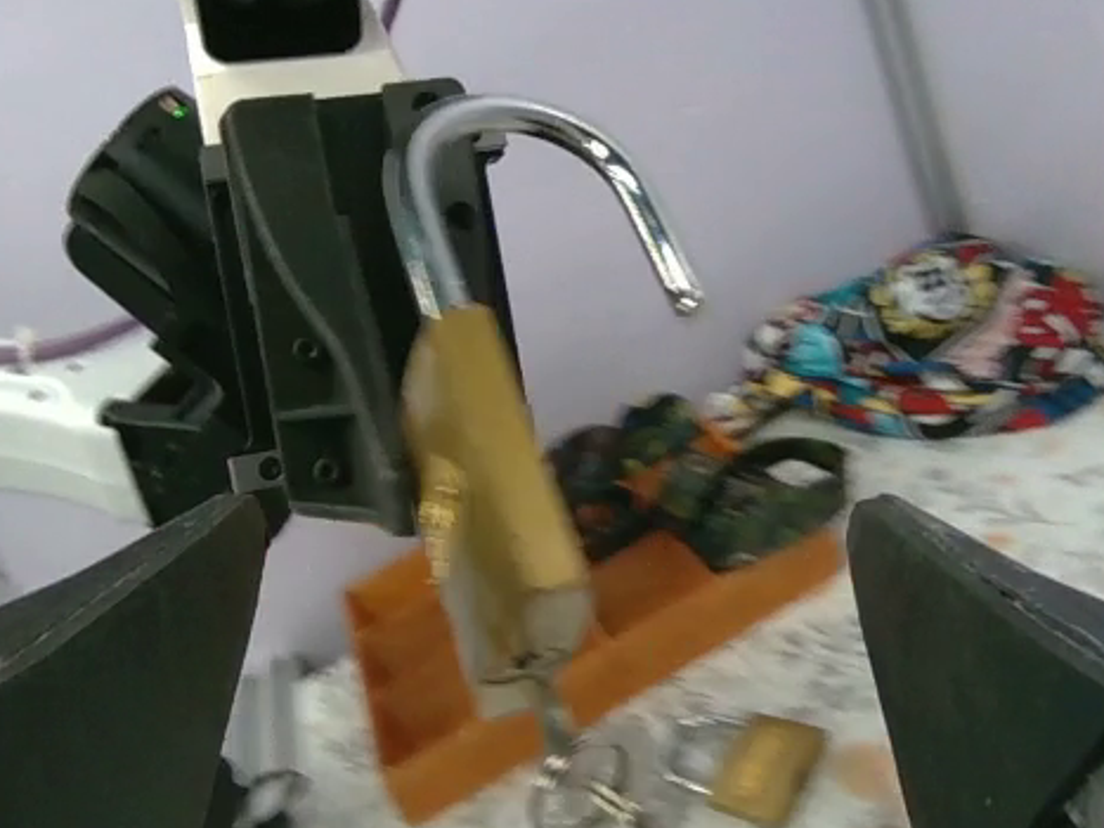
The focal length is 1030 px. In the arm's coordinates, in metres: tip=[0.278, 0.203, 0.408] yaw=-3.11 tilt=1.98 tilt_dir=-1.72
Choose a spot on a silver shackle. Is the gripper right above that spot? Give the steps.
Silver shackle: at (459, 117)
Going straight down, the gripper lands at: (587, 573)
Error right in the picture ≈ -0.009 m
Error up in the picture ≈ 0.124 m
Picture right, in the arm's axes = (cos(yaw), sin(yaw)) = (cos(-3.11), sin(-3.11)) = (-1.000, -0.032)
Picture up, in the arm's axes = (-sin(yaw), cos(yaw)) = (0.032, -1.000)
Move = error right × picture right + error up × picture up = -0.009 × (-1.000, -0.032) + 0.124 × (0.032, -1.000) = (0.013, -0.124) m
Goal = tip + move = (0.278, 0.203) + (0.013, -0.124) = (0.291, 0.079) m
Distance to move = √(0.013² + (-0.124)²) = 0.125 m
Lined up (within 0.02 m)? 0.125 ≥ 0.02, so no
